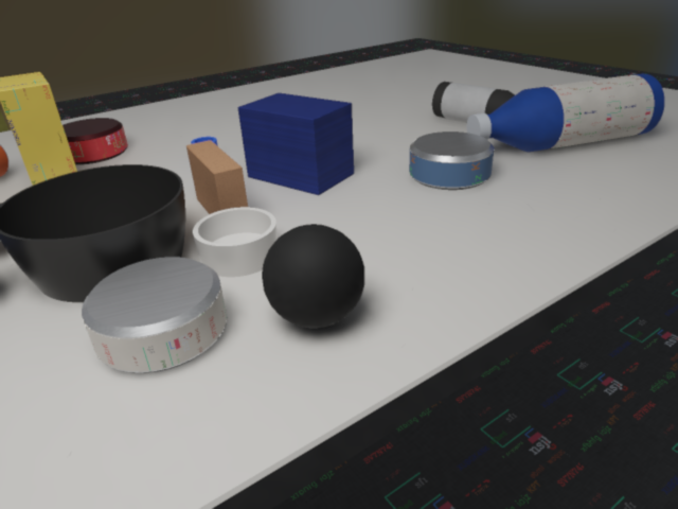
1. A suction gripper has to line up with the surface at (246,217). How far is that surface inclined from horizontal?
about 88°
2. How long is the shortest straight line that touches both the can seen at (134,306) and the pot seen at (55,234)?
about 9 mm
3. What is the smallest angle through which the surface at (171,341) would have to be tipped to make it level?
about 90°
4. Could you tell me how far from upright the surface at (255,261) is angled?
about 3°
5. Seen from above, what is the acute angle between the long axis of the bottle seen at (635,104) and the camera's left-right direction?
about 16°
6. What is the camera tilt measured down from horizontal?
about 31°
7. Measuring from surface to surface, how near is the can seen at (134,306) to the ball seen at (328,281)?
about 27 mm
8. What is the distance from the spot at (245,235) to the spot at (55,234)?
about 161 mm
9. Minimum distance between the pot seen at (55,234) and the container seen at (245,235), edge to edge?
about 8 mm
